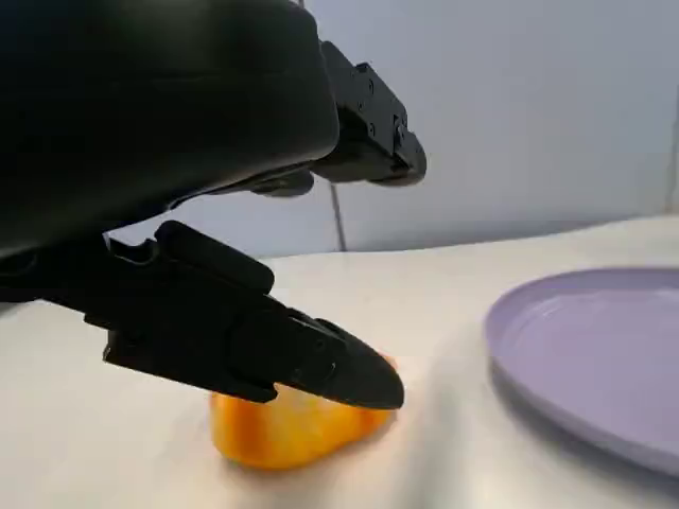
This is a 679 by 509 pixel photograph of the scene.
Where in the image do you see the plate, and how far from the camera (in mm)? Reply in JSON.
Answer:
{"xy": [594, 351], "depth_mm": 257}

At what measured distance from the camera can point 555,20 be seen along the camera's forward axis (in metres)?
0.423

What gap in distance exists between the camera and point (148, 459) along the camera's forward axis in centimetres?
22.8

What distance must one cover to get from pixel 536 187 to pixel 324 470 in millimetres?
417

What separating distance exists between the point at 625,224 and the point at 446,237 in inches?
8.01

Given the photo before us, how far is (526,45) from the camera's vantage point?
436mm

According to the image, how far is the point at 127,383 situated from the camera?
30.9 centimetres

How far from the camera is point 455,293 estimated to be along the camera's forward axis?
38.5cm

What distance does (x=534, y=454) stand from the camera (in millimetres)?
194

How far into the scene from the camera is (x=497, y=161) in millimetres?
489

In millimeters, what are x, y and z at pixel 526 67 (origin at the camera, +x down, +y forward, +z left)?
(-204, 445, -195)

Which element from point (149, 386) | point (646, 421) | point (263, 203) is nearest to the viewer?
point (646, 421)

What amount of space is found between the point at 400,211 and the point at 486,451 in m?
0.365

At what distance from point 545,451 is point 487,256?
0.956 ft

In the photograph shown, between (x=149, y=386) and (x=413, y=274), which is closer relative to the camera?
(x=149, y=386)

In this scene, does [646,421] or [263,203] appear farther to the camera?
[263,203]

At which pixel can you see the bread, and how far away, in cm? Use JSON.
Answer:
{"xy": [288, 429], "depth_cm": 20.5}

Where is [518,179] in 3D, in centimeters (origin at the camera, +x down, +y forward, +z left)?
(-9.1, 49.3, -20.4)

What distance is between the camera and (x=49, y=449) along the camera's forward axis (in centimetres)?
25.0
